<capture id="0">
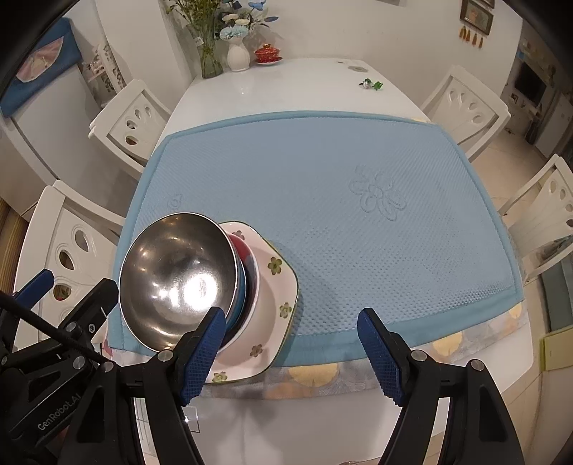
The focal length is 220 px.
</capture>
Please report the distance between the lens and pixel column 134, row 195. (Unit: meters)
roughly 0.360 metres
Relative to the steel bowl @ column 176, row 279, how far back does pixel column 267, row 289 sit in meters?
roughly 0.056 metres
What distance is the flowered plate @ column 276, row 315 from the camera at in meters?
roughly 0.223 metres
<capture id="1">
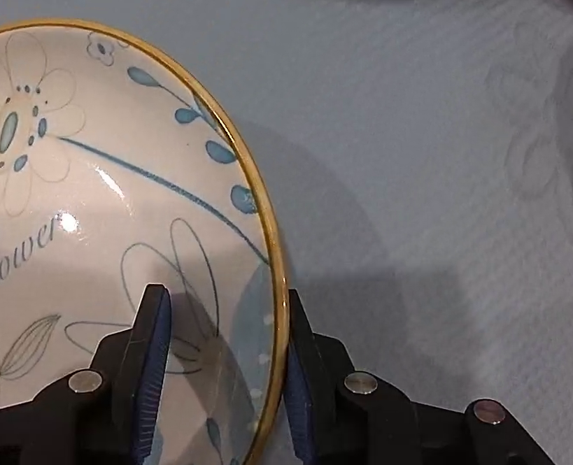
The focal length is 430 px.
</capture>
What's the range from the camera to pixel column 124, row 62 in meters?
roughly 0.118 metres
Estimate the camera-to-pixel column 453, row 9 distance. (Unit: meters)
roughly 0.180 metres
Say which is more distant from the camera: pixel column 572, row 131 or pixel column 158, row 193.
pixel column 572, row 131
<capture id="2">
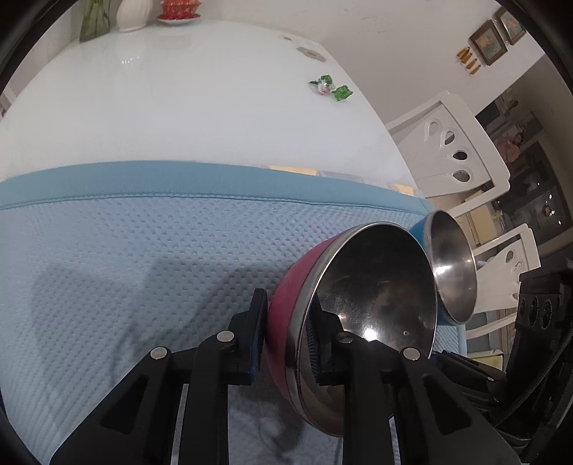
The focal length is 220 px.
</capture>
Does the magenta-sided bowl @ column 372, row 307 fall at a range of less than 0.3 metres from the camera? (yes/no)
yes
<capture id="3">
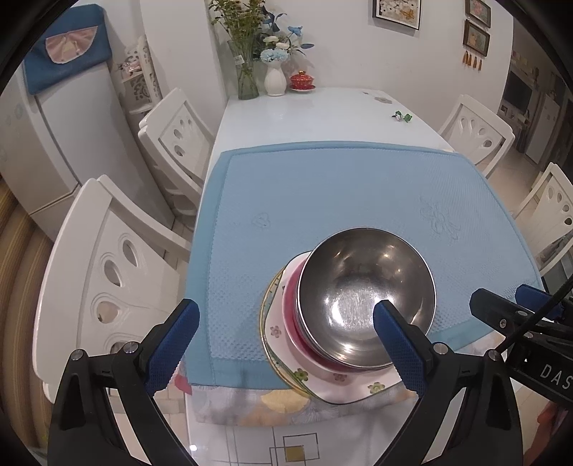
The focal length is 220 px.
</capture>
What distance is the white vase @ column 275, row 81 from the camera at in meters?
roughly 0.728 metres
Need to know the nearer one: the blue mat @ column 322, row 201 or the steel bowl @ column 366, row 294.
the steel bowl
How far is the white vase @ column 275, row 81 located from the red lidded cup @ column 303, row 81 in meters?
roughly 0.119 metres
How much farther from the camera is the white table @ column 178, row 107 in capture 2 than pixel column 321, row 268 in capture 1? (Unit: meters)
0.029 metres
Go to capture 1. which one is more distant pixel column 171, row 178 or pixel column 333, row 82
pixel column 333, row 82
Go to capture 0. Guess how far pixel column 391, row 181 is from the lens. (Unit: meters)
roughly 0.339 metres
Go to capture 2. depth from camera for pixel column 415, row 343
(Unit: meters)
roughly 0.126 metres
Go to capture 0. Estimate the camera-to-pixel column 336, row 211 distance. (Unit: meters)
roughly 0.316 metres
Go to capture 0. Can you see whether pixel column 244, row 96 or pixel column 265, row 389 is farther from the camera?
pixel column 244, row 96
